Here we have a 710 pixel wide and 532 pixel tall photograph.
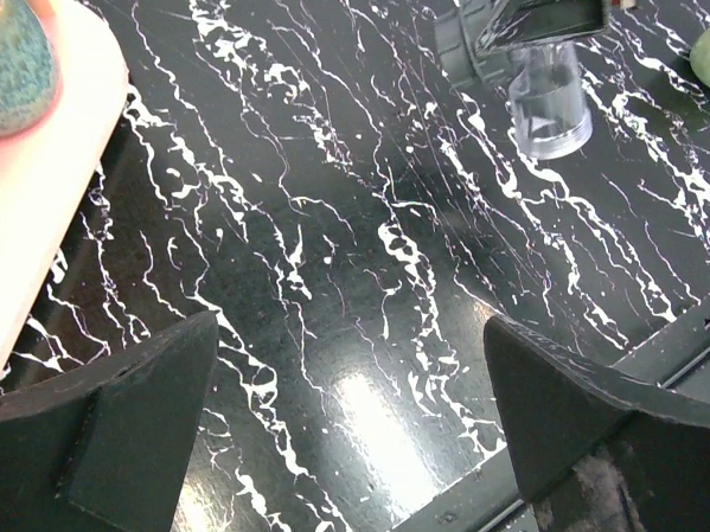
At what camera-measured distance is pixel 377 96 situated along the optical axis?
1.453 ft

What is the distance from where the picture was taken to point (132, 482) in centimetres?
9.3

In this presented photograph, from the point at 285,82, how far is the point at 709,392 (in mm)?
466

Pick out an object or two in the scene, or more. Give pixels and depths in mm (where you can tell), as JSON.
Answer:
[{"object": "nut", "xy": [464, 55], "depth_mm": 318}, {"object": "clear tube", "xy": [549, 104]}, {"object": "teal cup", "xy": [5, 55], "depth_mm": 289}]

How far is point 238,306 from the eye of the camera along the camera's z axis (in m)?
0.36

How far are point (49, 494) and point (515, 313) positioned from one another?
0.37 m

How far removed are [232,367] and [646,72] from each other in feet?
1.76

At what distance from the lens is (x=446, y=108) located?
1.480 feet

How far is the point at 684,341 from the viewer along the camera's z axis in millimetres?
409

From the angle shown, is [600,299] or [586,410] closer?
[586,410]

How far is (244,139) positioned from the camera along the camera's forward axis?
405 mm

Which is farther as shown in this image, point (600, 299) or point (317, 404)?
point (600, 299)

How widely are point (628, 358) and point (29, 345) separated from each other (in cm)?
47.3

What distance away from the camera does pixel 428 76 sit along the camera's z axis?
46.1 centimetres

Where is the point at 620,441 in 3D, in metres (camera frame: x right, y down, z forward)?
(0.044, 0.029, 0.075)

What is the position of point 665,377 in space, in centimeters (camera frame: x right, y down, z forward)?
(26.9, 9.6, 39.5)

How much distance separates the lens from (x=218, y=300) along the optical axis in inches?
14.00

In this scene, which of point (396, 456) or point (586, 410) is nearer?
point (586, 410)
